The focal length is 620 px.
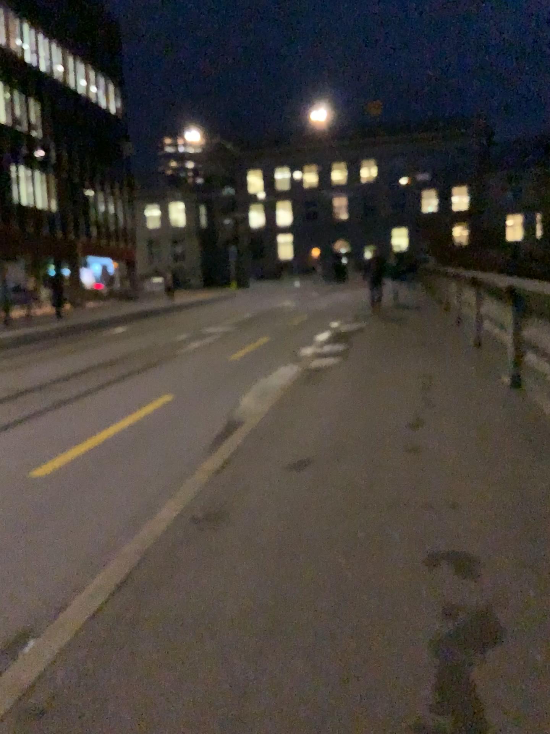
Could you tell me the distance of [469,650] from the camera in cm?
222

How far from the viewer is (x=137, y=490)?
173 inches

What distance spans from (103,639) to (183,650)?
0.37 meters

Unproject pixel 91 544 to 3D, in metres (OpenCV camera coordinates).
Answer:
(-1.05, 1.07, 3.57)

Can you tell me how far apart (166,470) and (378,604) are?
8.31 feet

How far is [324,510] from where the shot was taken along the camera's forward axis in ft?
12.0

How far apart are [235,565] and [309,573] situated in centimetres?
38

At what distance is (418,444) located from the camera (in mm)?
4758

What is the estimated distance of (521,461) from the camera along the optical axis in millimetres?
4113

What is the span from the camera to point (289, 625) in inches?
98.0

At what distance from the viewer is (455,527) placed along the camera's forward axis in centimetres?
324

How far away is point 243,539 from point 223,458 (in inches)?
62.2

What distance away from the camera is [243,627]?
2492mm

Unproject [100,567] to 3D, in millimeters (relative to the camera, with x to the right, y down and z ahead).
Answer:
(-921, 1107, 3285)

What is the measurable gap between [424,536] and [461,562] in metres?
0.32

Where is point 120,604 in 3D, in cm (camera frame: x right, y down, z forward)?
(-68, 109, 275)

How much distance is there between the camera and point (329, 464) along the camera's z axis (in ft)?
14.7
